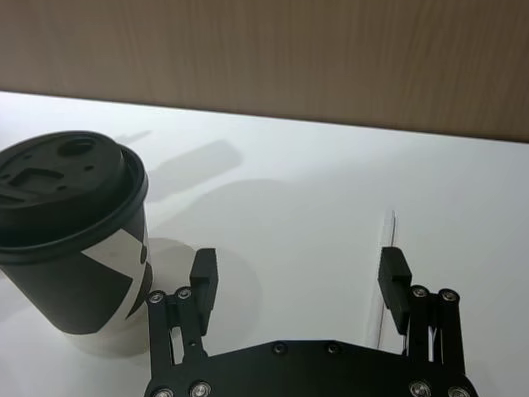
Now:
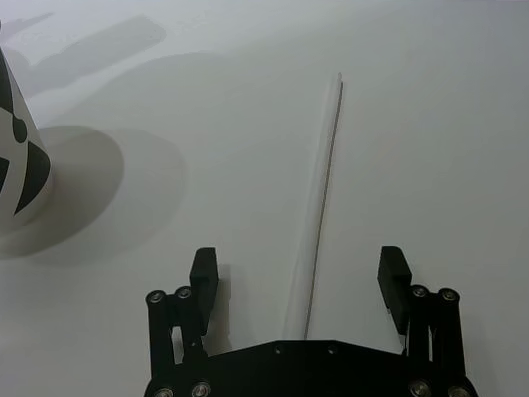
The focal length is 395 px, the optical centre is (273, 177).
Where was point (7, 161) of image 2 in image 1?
[131, 279]
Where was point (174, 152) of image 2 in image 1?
[251, 271]
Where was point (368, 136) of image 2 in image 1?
[418, 271]
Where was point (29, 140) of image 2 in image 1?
[146, 261]
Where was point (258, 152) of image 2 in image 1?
[322, 278]
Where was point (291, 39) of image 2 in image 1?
[349, 171]
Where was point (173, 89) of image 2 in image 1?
[249, 211]
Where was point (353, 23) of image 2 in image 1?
[403, 159]
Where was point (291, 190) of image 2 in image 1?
[351, 318]
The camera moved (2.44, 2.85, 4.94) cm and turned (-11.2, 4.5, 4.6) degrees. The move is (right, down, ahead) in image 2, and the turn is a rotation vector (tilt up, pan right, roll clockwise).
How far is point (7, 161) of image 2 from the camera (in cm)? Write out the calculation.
In image 1: (131, 279)
Lens distortion: small
With the camera's turn undone = (131, 279) rotated by (11.2, -4.5, -4.6) degrees = (106, 214)
Parallax in x = 106 − 7 = 99 px
Pixels from centre = 106 − 273 = -167 px
Depth = (focal length × move right − pixels from centre × move ahead) / parallax = (395 × 2.44 − (-167) × 4.94) / 99 = (963.8 − (-824.98)) / 99 = 1788.78 / 99 = 18.1 cm
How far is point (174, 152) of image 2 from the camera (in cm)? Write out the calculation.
In image 1: (251, 271)
Lens distortion: small
With the camera's turn undone = (251, 271) rotated by (11.2, -4.5, -4.6) degrees = (225, 195)
Parallax in x = 225 − 174 = 51 px
Pixels from centre = 225 − 273 = -48 px
Depth = (focal length × move right − pixels from centre × move ahead) / parallax = (395 × 2.44 − (-48) × 4.94) / 51 = (963.8 − (-237.12)) / 51 = 1200.92 / 51 = 23.5 cm
